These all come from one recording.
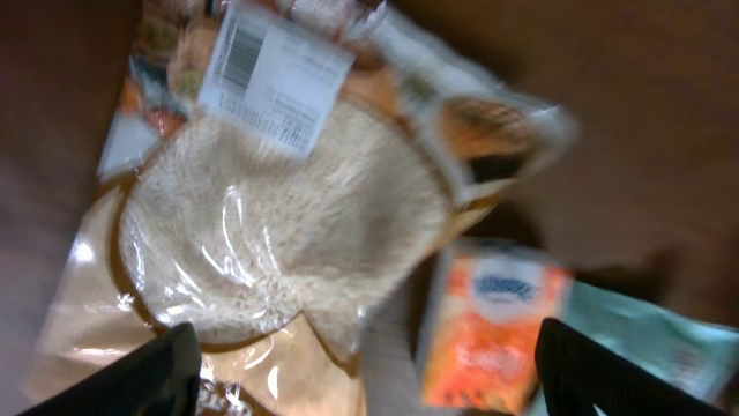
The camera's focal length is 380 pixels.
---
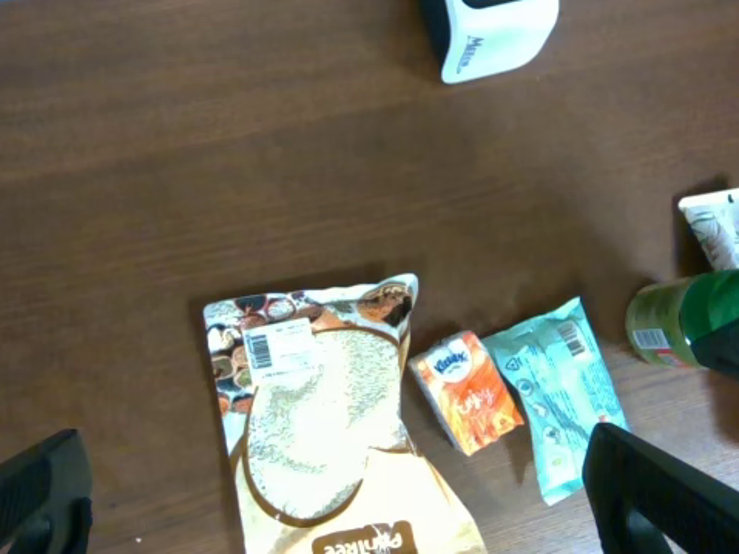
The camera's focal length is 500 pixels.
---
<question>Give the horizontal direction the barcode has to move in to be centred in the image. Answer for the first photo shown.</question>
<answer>right</answer>
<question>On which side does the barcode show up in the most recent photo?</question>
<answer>right</answer>
